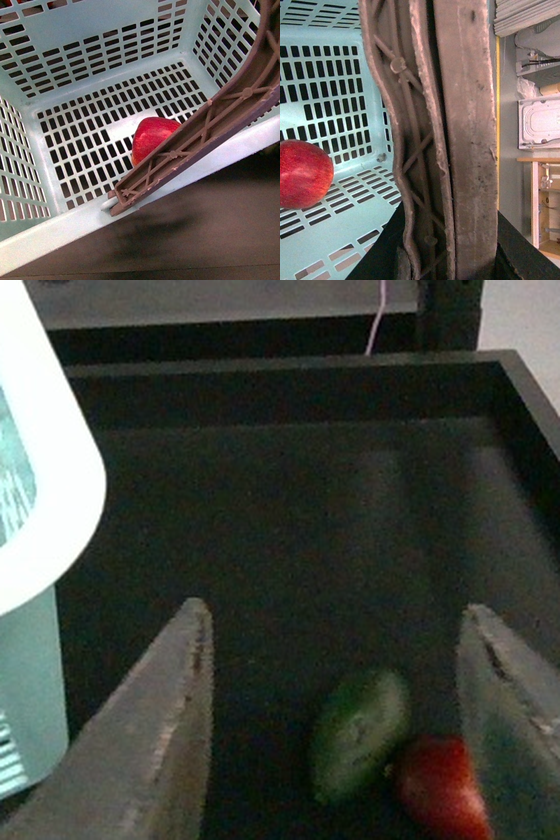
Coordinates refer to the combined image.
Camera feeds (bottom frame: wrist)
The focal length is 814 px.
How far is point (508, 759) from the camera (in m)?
0.082
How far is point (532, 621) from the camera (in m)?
0.647
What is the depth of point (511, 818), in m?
0.082
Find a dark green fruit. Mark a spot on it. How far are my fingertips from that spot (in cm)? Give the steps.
Where the fingertips would meet: pixel (328, 633), depth ≈ 10.0 cm
Dark green fruit: pixel (361, 730), depth ≈ 49.9 cm
Ahead = object depth - fingertip depth = 49.9 - 10.0 = 39.9 cm
Right of the fingertips ≈ 5.2 cm
Down from the fingertips ≈ 15.0 cm
Straight-line distance = √(ahead² + right² + down²) = √(39.9² + 5.2² + 15.0²) = 42.9 cm
